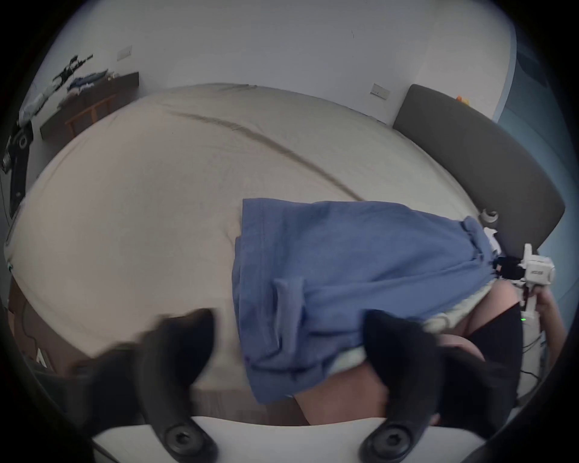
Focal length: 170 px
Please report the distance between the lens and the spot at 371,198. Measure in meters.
0.248 meters, roughly.
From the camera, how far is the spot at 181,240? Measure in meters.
That's 0.140 meters.
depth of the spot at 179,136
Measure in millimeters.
Depth: 263 millimeters.
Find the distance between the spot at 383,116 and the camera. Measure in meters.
Roughly 1.156 meters.
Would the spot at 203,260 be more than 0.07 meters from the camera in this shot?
yep
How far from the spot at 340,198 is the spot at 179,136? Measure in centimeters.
roughly 32.9 centimeters
